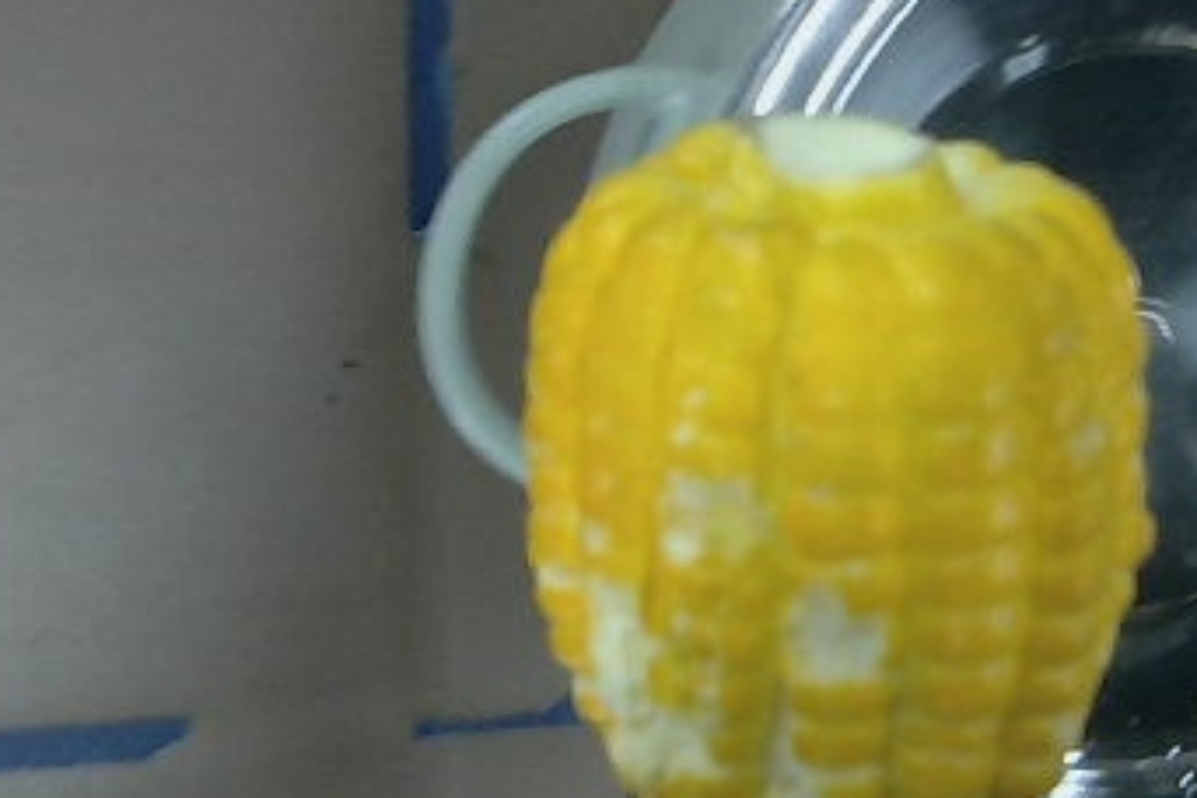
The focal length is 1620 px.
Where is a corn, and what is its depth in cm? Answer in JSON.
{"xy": [838, 404], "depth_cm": 11.5}
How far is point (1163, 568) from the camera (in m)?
0.390
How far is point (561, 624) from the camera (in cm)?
12.6
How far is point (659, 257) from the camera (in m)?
0.123
